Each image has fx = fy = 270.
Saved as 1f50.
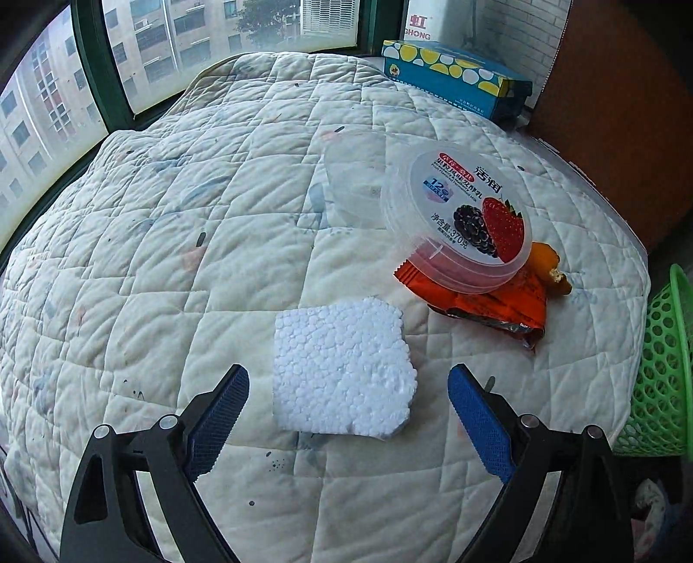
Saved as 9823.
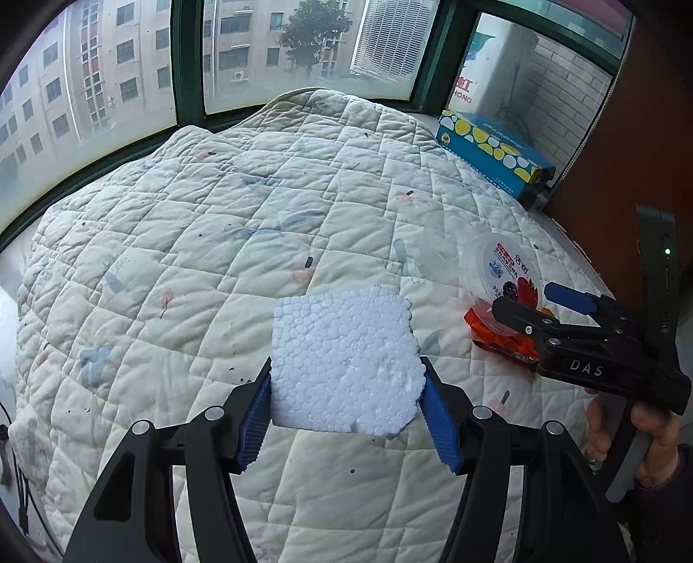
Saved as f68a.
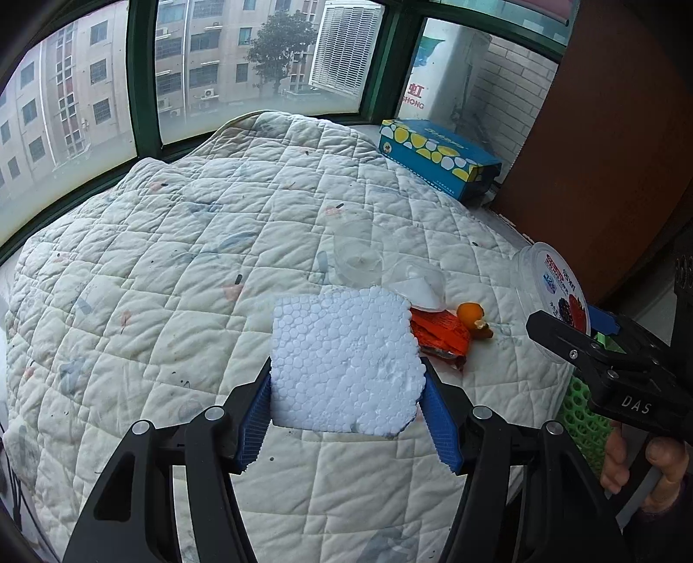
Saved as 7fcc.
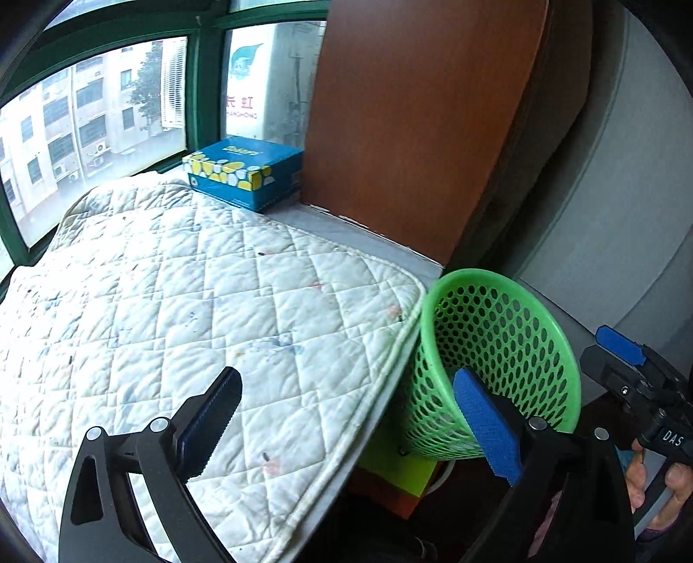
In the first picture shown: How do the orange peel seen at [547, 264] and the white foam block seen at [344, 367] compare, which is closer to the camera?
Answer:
Out of the orange peel seen at [547, 264] and the white foam block seen at [344, 367], closest to the camera is the white foam block.
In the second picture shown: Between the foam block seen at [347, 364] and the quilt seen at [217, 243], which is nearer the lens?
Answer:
Of the two, the quilt seen at [217, 243] and the foam block seen at [347, 364], the one nearest the camera is the foam block.
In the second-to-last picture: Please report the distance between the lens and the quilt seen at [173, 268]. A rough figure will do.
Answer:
The range from the camera to the quilt seen at [173, 268] is 25 centimetres.
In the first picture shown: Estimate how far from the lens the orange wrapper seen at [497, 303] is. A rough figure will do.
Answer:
The camera is separated from the orange wrapper seen at [497, 303] by 13 centimetres.
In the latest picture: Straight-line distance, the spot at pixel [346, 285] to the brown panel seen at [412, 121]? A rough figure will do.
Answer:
The distance separating the spot at pixel [346, 285] and the brown panel seen at [412, 121] is roughly 25 centimetres.
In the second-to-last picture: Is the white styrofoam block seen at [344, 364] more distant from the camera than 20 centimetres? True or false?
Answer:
False
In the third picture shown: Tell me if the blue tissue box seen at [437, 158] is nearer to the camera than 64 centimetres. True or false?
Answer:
True
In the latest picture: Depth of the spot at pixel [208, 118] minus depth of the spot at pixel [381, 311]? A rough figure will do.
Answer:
The depth gap between the spot at pixel [381, 311] and the farther spot at pixel [208, 118] is 24 centimetres.
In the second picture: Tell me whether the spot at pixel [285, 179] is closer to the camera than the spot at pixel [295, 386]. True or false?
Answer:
False
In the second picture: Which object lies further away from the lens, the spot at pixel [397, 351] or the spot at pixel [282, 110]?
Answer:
Between the spot at pixel [397, 351] and the spot at pixel [282, 110], the one lying at greater depth is the spot at pixel [282, 110].
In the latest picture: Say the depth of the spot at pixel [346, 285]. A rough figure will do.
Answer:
The spot at pixel [346, 285] has a depth from the camera of 36 centimetres.
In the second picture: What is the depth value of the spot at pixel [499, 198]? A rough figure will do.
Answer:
The spot at pixel [499, 198] sits 38 centimetres from the camera.
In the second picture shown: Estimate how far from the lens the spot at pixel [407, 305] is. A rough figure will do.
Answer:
The camera is separated from the spot at pixel [407, 305] by 11 centimetres.
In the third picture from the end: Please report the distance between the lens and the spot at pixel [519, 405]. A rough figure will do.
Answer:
The camera sees the spot at pixel [519, 405] at a depth of 19 centimetres.
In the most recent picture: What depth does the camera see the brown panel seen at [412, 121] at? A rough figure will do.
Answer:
The depth of the brown panel seen at [412, 121] is 31 centimetres.
